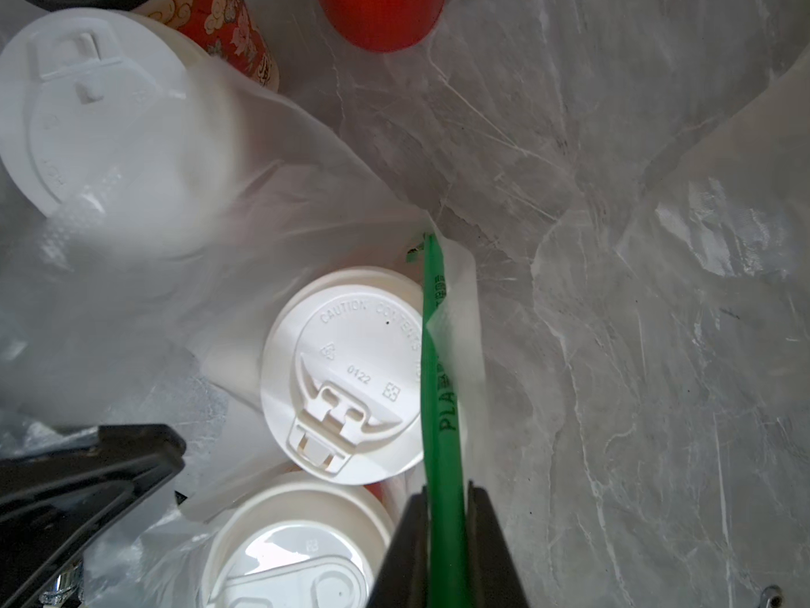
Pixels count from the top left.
**How far must I translate sideways so my jaws align with the green straw at column 448, row 588?**
0.002 meters to the right

